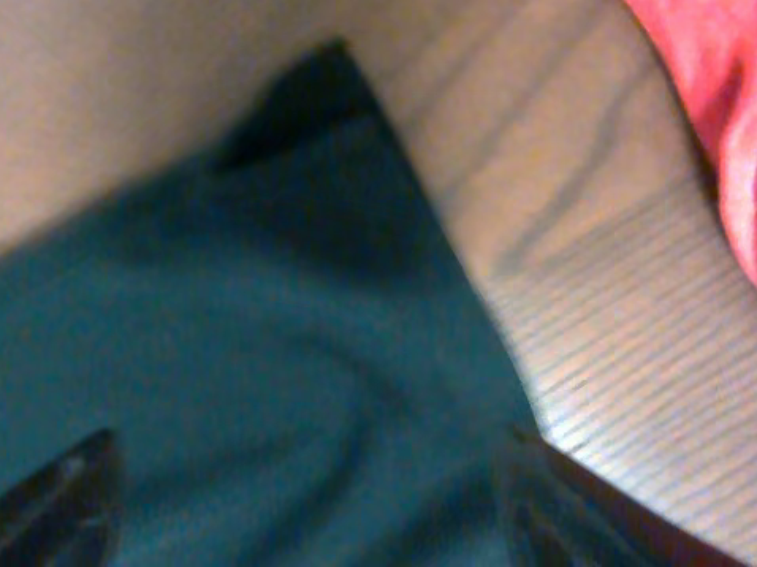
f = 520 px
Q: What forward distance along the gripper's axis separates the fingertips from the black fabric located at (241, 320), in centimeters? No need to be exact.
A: 6
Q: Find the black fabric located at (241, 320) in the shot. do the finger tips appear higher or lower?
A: lower
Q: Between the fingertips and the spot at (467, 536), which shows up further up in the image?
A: the fingertips
